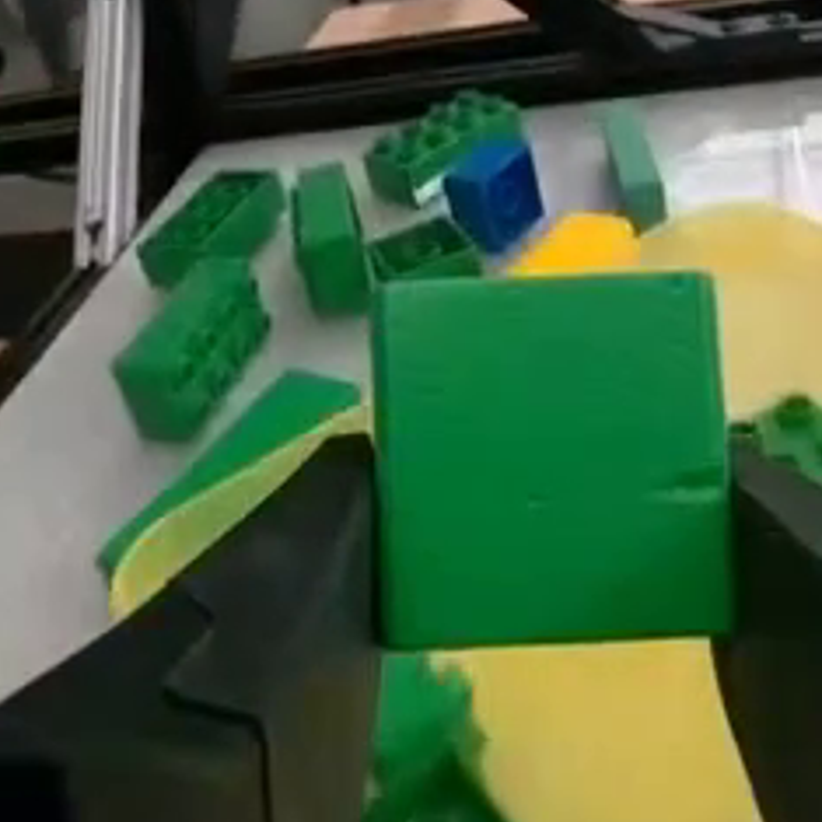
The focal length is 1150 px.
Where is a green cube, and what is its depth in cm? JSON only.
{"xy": [225, 218], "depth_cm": 45.2}
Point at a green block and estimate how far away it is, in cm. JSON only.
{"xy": [550, 417], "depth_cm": 9.4}
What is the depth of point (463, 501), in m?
0.093
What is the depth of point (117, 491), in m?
0.359
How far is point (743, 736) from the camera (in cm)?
9.2
